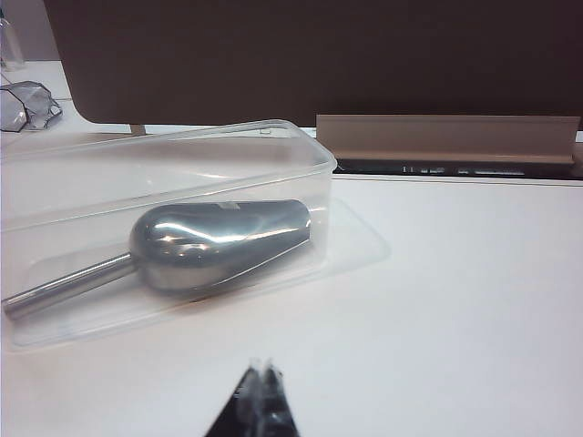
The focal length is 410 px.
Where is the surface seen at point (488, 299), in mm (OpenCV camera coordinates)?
(159, 69, 344)

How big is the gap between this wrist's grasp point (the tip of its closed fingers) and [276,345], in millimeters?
218

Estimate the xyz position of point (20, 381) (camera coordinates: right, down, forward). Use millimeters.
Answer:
(-188, 112, 281)

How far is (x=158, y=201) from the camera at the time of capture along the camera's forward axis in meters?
0.292

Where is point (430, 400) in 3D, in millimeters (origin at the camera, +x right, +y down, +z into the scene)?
(85, 116, 264)

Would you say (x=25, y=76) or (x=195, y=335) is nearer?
(x=195, y=335)

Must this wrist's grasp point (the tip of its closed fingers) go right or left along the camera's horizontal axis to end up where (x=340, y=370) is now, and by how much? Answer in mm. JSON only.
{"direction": "right", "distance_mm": 39}

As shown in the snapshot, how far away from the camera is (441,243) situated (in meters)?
0.421

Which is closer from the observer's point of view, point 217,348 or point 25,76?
point 217,348

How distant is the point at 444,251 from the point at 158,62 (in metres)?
0.501

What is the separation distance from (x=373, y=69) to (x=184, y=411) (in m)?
0.500

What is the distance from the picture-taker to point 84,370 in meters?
0.290

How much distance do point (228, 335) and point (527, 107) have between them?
1.729ft

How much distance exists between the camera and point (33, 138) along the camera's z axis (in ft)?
2.392

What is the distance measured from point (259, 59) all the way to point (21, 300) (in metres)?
0.438

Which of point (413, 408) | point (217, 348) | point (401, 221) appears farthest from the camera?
point (401, 221)

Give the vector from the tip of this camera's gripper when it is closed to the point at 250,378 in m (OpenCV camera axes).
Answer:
(-0.022, 0.072, 0.184)

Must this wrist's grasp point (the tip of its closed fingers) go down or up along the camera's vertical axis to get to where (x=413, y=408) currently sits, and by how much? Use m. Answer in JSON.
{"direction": "down", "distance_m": 0.082}

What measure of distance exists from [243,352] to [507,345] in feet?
0.627

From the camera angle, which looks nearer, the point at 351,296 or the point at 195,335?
the point at 195,335

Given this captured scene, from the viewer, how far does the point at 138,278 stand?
1.195 ft

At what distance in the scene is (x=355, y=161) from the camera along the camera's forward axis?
2.026 feet

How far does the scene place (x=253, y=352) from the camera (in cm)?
30.0

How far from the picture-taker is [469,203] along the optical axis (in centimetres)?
49.3

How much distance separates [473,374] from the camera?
280mm

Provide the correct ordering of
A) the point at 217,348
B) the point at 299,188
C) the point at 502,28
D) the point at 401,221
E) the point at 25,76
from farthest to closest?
the point at 25,76 → the point at 502,28 → the point at 401,221 → the point at 299,188 → the point at 217,348

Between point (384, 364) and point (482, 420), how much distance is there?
6.6 centimetres
